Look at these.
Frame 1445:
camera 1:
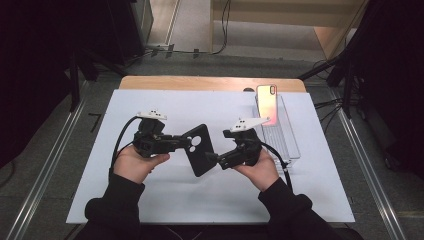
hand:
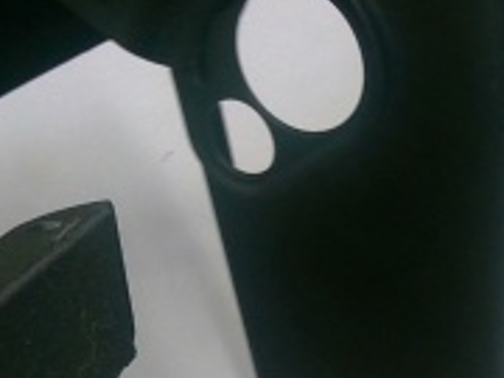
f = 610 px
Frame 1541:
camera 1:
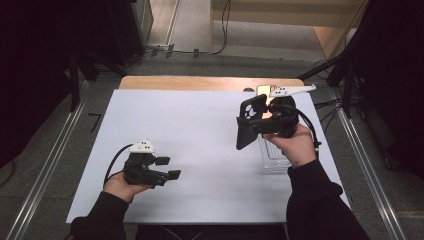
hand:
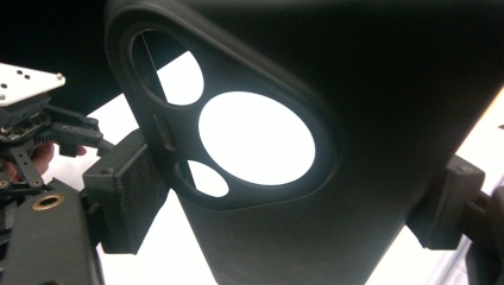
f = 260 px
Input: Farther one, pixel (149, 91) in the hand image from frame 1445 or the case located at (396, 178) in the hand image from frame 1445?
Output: pixel (149, 91) in the hand image from frame 1445
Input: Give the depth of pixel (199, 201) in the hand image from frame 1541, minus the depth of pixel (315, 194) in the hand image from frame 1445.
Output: -0.047 m
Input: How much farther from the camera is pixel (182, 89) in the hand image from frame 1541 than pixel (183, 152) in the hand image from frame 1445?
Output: 0.122 m
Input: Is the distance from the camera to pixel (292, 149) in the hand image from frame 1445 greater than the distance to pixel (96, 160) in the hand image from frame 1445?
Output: no
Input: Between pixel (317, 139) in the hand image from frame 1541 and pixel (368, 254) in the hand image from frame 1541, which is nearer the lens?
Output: pixel (317, 139) in the hand image from frame 1541
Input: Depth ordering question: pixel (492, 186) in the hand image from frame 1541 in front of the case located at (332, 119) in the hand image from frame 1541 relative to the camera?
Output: no
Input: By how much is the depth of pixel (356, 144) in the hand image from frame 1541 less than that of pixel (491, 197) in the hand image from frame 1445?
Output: 0.051 m
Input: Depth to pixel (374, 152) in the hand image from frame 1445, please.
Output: 0.125 m
